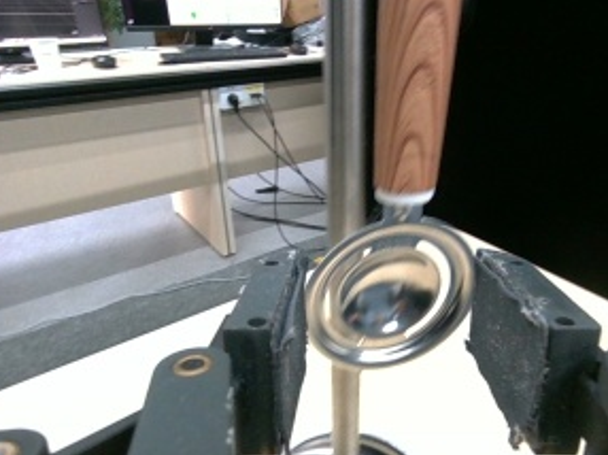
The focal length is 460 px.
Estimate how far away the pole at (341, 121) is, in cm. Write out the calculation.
Real size ≈ 1.6 cm
Opposite edges: (328, 121), (364, 121)
Apparent size = 364 - 328 = 36 px
Distance from the camera = focal length · real size / apparent size = 460 · 1.6 / 36 = 20.4 cm
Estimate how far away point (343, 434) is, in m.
0.287
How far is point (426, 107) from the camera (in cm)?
12.9
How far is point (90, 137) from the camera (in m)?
1.339
